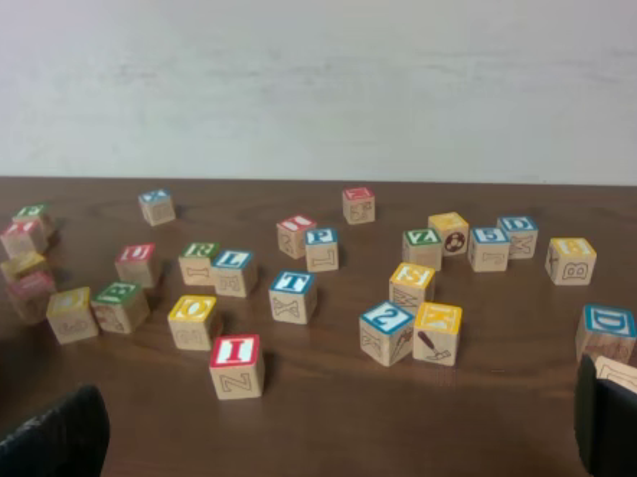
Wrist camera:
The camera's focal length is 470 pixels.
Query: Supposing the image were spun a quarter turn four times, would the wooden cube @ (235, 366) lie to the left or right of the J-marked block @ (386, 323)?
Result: left
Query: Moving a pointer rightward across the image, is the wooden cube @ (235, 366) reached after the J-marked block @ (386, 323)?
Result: no
